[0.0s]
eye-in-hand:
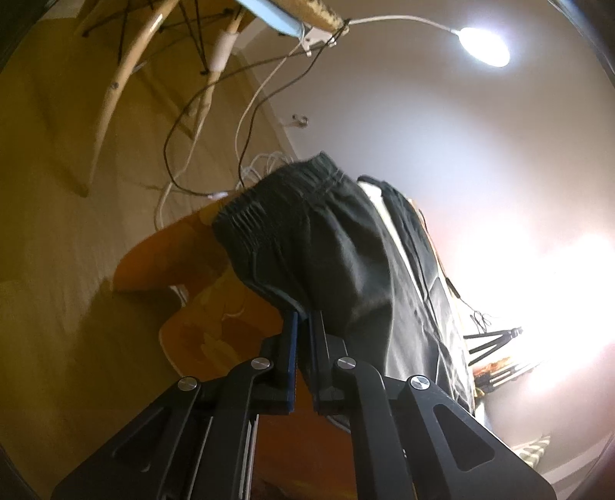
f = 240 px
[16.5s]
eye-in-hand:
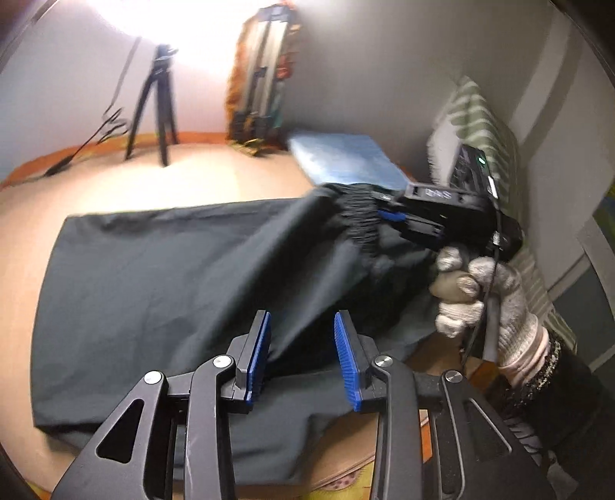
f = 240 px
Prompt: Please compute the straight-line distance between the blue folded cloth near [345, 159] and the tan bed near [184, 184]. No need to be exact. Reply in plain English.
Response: 30cm or so.

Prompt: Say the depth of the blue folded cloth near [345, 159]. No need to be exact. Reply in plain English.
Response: The depth is 43cm.

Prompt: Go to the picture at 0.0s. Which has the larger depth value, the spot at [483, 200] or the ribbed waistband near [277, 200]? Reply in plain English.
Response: The spot at [483, 200] is further.

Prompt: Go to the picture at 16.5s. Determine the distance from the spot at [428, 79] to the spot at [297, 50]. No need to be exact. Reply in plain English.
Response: roughly 44cm

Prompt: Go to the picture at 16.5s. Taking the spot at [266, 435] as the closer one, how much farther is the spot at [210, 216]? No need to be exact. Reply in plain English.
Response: 13cm, approximately.

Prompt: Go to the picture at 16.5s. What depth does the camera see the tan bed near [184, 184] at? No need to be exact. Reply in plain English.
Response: Depth: 29cm.

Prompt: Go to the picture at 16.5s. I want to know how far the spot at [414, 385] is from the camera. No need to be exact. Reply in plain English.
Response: 6cm from the camera.

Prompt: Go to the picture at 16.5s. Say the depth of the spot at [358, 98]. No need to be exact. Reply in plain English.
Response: About 48cm from the camera.

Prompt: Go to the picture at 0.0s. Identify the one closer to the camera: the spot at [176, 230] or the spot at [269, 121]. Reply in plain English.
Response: The spot at [176, 230].

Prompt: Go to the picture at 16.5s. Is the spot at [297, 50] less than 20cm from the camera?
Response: No.

